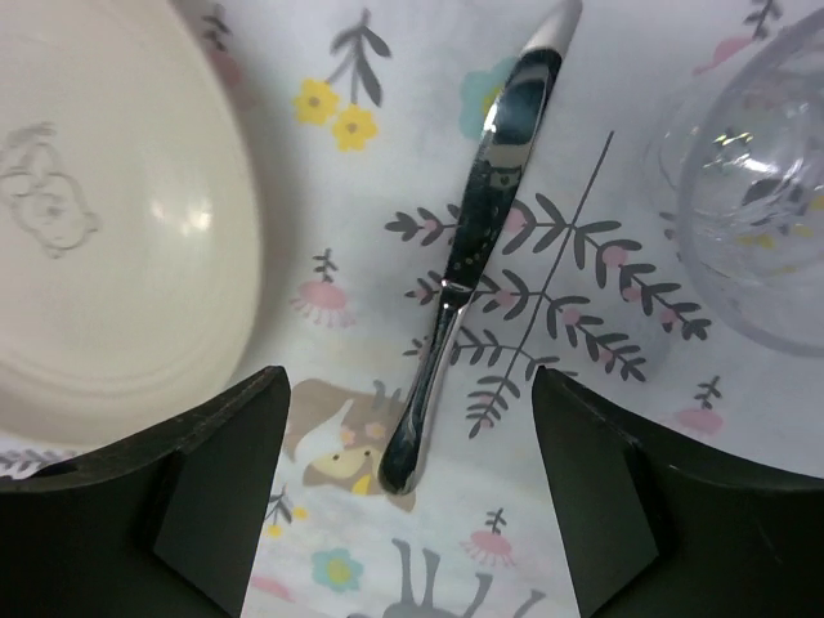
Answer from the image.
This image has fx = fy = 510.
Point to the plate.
(103, 258)

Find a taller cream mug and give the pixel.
Taller cream mug not found

